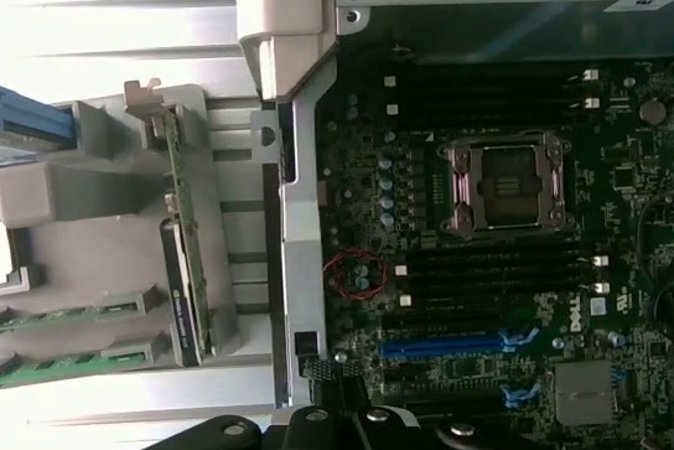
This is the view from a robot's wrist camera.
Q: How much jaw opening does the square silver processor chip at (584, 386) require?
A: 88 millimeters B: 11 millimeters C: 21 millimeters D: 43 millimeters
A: D
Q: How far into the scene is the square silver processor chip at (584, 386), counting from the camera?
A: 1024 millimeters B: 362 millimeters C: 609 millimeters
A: B
